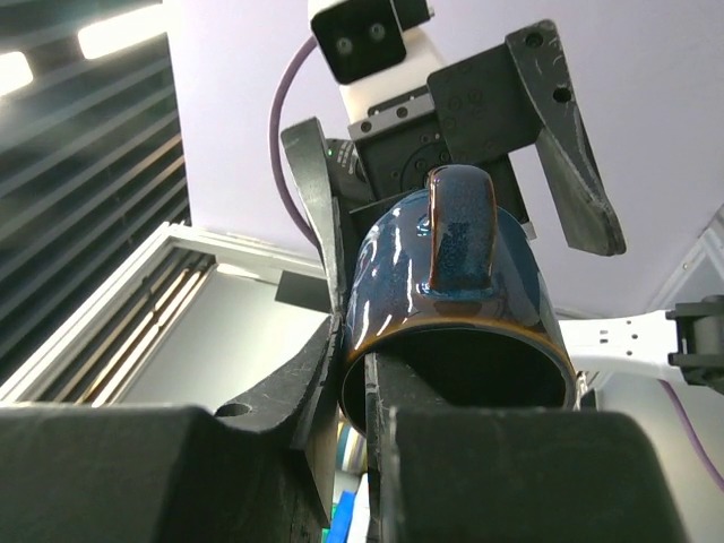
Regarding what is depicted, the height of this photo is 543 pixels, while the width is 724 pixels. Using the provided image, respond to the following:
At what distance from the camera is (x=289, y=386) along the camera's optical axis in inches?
3.38

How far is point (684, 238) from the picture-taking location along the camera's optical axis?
2.249ft

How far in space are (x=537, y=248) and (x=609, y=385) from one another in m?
0.335

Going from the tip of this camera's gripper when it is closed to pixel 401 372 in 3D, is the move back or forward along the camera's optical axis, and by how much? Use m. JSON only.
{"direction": "back", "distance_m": 0.056}

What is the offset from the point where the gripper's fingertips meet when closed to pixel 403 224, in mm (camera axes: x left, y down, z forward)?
(-16, -33, -5)

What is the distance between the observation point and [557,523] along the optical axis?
0.093 ft

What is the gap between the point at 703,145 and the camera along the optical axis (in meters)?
0.594

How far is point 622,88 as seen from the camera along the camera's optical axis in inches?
22.57

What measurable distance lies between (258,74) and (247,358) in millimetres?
2758

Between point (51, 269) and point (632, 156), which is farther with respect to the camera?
point (51, 269)

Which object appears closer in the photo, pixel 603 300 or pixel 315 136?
pixel 315 136

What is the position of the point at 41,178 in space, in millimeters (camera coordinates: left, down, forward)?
(1567, -434, 2090)

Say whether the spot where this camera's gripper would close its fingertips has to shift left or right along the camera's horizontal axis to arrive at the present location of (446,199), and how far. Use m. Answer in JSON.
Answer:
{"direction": "right", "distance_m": 0.023}

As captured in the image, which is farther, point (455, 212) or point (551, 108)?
point (551, 108)

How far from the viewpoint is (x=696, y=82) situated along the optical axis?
54.9 centimetres

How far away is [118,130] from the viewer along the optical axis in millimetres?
2421

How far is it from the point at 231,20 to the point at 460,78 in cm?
54.1

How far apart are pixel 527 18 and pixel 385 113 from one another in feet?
1.428

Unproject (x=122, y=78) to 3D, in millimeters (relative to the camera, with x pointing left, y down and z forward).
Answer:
(1294, -996, 2296)

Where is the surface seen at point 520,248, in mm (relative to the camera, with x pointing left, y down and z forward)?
(-46, -6, 134)

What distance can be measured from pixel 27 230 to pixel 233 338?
149.1cm

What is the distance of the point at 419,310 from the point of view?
10.9 cm

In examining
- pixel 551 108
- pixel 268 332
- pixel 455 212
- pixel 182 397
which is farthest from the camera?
pixel 268 332

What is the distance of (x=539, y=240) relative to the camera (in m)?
0.752

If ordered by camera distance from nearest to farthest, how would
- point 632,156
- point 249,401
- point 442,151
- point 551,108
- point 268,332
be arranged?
point 249,401 < point 551,108 < point 442,151 < point 632,156 < point 268,332

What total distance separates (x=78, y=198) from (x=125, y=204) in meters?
0.260

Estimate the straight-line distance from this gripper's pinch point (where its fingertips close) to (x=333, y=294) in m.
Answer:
0.021
